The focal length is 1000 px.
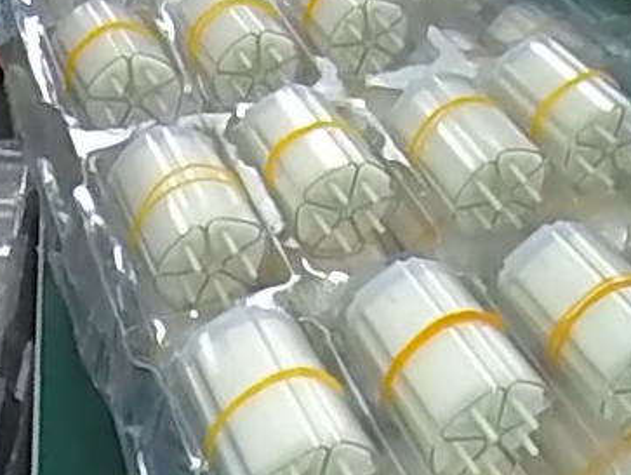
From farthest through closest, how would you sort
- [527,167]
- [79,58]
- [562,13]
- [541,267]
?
[562,13] → [79,58] → [527,167] → [541,267]

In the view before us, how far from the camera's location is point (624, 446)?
30.0cm

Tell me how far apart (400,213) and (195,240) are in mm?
94

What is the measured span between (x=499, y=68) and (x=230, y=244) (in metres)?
0.144

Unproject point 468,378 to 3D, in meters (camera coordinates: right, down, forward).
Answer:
(0.040, 0.037, 0.267)

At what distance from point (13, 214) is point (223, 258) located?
0.463 metres

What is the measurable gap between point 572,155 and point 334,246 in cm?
9.6

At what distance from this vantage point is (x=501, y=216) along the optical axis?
0.357 metres

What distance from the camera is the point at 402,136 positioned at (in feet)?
1.252

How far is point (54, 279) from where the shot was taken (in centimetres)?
41.1

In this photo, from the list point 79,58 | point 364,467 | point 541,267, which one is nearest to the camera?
point 364,467

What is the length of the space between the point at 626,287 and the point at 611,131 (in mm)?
88

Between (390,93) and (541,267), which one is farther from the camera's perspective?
(390,93)

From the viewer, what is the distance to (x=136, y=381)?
297 millimetres

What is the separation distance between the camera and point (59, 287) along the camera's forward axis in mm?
402

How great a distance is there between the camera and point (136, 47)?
0.381m

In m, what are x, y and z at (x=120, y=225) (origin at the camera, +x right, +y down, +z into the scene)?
(-0.065, -0.004, 0.332)

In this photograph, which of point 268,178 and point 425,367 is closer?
point 425,367

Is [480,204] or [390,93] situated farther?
[390,93]

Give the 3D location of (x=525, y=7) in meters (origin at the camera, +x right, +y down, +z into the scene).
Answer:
(0.105, -0.115, 0.494)

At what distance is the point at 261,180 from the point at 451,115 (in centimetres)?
7.1

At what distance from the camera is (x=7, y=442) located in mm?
602

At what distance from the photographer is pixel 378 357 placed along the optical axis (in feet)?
0.955
